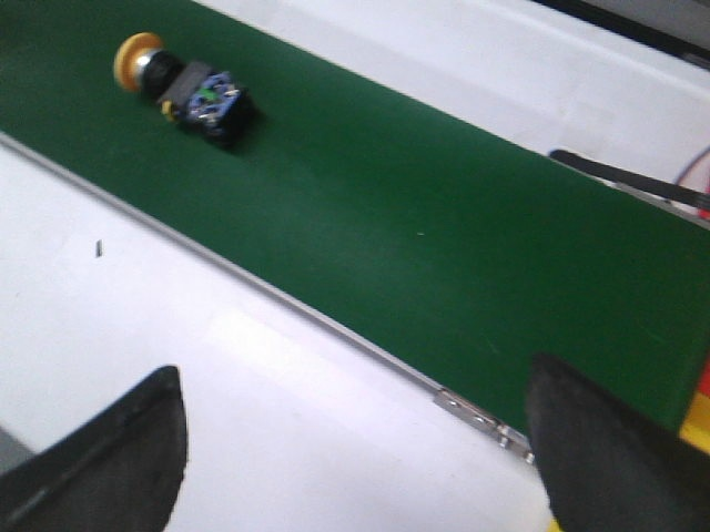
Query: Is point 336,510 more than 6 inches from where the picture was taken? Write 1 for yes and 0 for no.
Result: 1
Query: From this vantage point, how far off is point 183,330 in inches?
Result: 14.9 inches.
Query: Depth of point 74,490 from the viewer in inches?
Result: 2.8 inches.
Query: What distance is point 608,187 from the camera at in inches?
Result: 12.2 inches.
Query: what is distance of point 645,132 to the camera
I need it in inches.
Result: 15.5 inches.
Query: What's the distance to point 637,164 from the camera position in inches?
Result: 15.2 inches.
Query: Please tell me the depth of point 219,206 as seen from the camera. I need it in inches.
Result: 12.9 inches.
